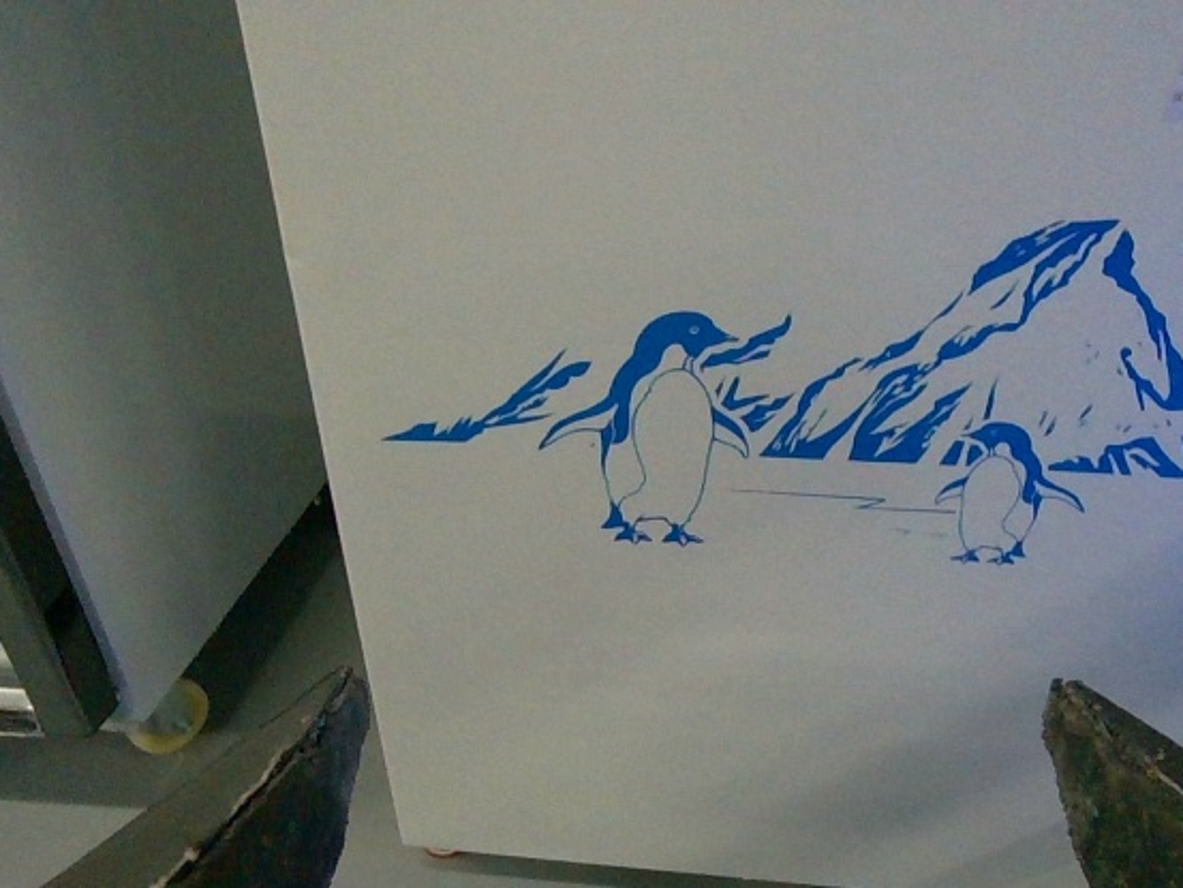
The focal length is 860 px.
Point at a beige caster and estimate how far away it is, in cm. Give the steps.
Pixel: (167, 722)
Endpoints: (143, 750), (203, 692)
Size in the image = √((203 − 143)² + (750 − 692)²) = 83 px
Physical size ≈ 7.0 cm
Depth = focal length × physical size ÷ size in the image = 860 × 7.0 ÷ 83 = 72.5 cm
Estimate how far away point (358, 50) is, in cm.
34.4
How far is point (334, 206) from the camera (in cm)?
37.8
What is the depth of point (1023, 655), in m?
0.470
